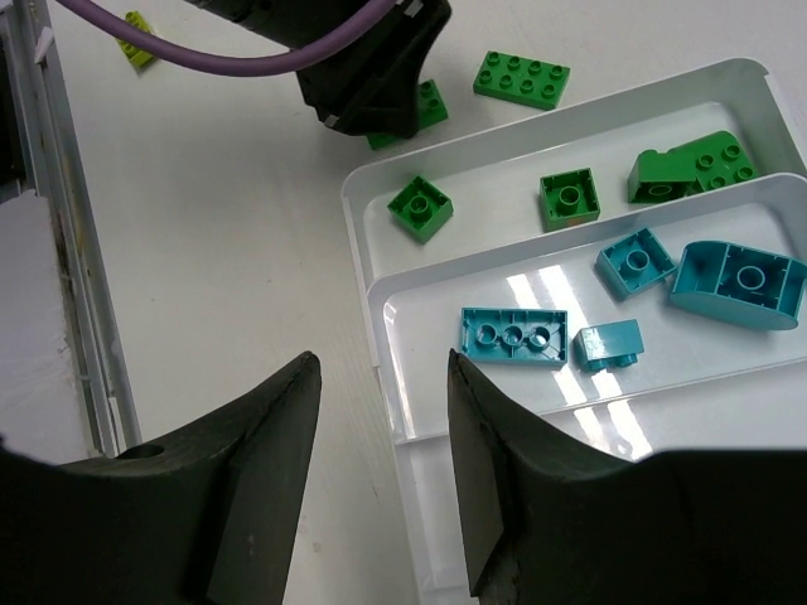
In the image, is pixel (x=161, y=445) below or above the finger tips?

below

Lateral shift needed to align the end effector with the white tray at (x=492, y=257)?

6.3 centimetres to the right

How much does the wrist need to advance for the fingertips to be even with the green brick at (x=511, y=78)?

approximately 27.5 centimetres

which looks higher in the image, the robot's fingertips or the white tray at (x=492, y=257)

the white tray at (x=492, y=257)

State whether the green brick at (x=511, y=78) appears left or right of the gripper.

right

